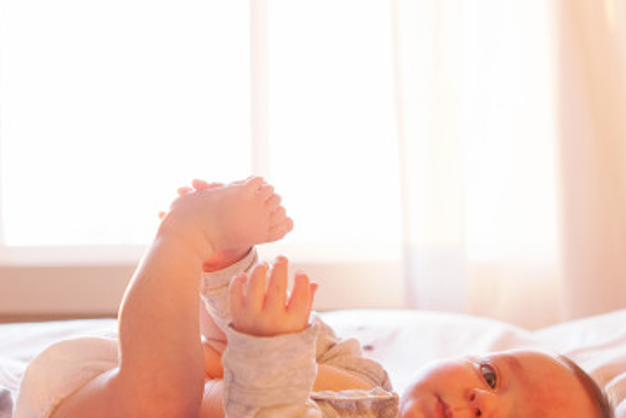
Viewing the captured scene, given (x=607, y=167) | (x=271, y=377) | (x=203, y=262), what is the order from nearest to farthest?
(x=271, y=377) → (x=203, y=262) → (x=607, y=167)

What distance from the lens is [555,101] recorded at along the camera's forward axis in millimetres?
2544

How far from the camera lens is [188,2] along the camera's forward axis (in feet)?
9.87

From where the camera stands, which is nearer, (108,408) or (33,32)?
(108,408)

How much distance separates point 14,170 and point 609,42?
1642 millimetres

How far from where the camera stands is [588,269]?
2508 millimetres

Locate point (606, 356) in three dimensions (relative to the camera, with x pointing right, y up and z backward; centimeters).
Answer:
(46, -23, -165)

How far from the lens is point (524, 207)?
2605 mm

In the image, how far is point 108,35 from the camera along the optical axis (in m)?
2.99

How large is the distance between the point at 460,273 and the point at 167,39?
111cm

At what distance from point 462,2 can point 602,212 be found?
0.61 meters

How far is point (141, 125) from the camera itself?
2987 millimetres

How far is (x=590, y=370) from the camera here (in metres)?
1.58

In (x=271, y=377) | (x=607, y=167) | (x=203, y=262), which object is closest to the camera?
(x=271, y=377)

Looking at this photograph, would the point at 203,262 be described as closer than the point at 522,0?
Yes

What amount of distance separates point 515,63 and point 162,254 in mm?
1763

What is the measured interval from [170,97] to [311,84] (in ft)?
1.35

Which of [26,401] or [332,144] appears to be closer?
[26,401]

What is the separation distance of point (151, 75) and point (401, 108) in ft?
2.67

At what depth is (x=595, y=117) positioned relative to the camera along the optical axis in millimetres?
2580

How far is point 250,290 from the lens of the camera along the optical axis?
974mm

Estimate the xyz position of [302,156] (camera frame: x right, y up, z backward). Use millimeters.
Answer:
(-31, 143, -2891)

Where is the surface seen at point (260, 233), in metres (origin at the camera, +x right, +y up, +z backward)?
(-0.06, -0.03, -1.15)
